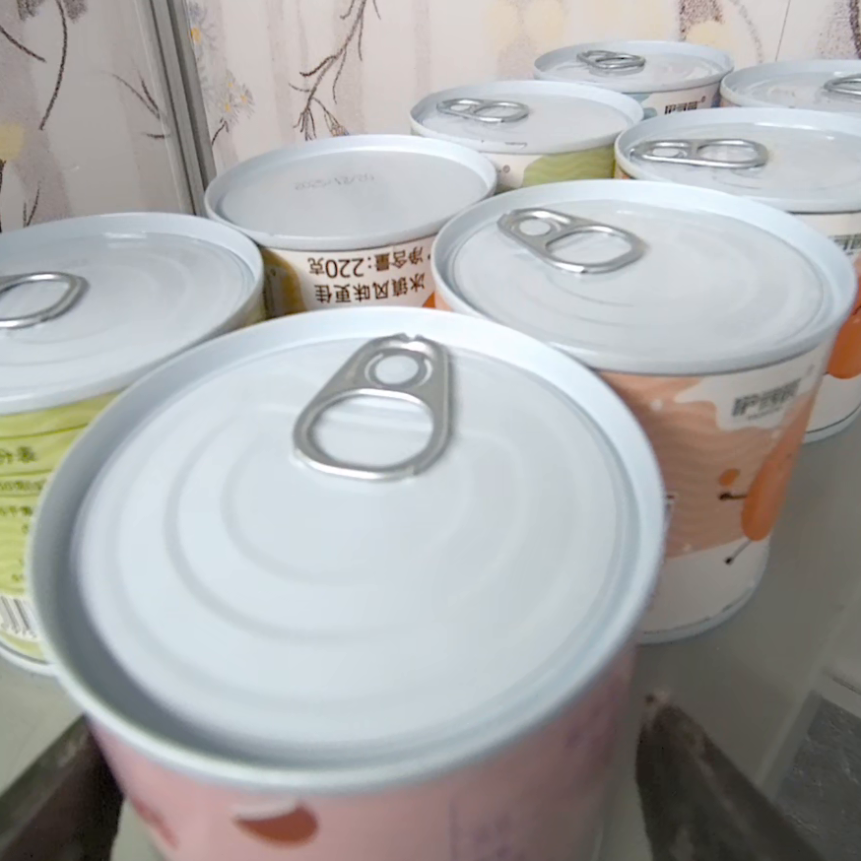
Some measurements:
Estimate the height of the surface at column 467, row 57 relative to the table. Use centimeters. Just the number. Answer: 2.1
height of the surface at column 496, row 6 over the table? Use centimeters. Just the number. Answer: 5.6
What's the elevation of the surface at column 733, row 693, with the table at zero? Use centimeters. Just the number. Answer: 0.0
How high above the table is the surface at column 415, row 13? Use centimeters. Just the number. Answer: 5.0
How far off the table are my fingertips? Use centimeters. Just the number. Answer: 2.3
